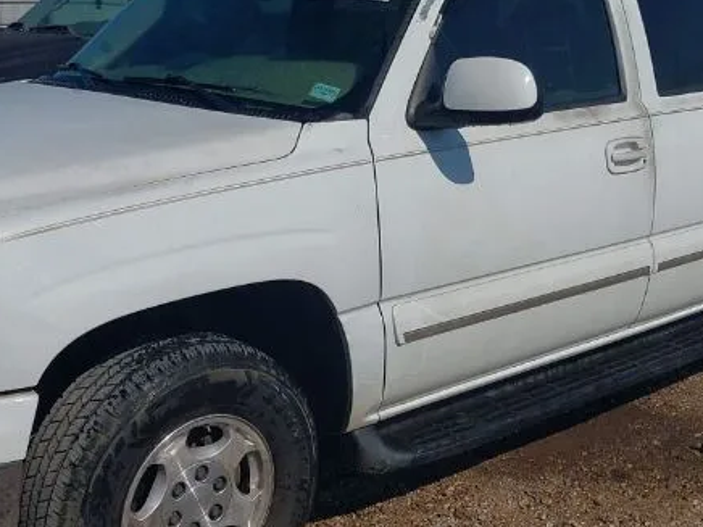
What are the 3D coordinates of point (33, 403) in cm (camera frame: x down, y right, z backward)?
(32, -74, -273)

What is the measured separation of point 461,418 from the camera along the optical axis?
148 inches

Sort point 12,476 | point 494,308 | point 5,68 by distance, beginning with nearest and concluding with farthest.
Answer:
point 12,476, point 494,308, point 5,68

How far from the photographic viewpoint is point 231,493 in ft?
10.5

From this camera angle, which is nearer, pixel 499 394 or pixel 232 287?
pixel 232 287

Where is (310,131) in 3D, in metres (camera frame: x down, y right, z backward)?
(-0.37, -0.11, -3.25)

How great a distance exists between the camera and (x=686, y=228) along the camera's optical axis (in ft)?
14.3

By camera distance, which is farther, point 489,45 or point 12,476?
point 489,45

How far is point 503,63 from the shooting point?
10.9 feet

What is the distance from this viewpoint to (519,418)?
3.84 meters

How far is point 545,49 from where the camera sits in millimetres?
3907

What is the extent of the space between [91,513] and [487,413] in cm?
146

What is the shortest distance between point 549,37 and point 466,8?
381mm

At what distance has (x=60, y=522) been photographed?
2.78 meters

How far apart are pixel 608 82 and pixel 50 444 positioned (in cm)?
229

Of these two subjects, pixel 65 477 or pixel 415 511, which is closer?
pixel 65 477

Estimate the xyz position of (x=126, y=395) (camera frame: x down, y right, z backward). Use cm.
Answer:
(32, -54, -284)

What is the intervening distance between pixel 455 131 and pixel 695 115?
1243 mm

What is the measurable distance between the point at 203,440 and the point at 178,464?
0.12 meters

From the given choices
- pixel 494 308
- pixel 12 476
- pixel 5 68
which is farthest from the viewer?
pixel 5 68

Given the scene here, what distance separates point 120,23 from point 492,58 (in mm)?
1684

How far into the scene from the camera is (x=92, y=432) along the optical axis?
9.15 feet

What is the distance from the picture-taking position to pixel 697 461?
14.7 feet
